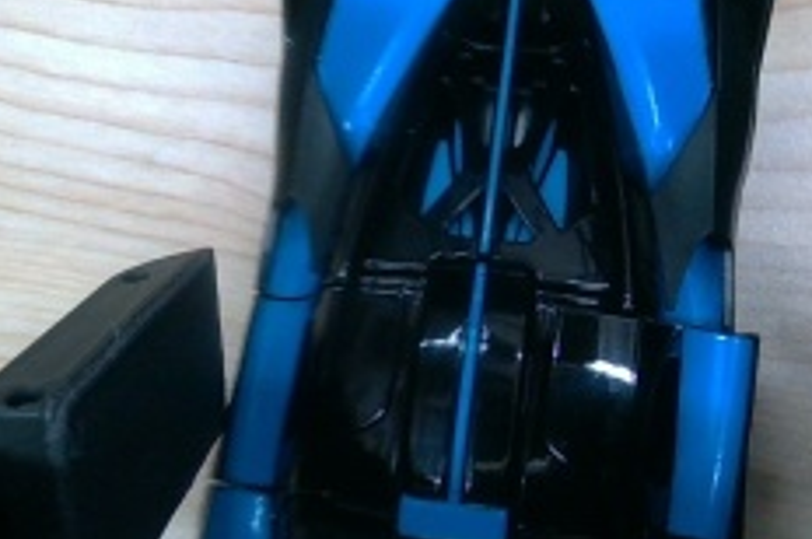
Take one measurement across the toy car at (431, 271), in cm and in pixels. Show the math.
True size ≈ 5.1 cm
Endpoints: (269, 263), (730, 288)
Apparent size = sqrt((730 - 269)^2 + (288 - 263)^2) = 462 px
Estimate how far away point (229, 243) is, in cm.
12.9
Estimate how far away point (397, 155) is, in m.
0.09
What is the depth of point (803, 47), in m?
0.13
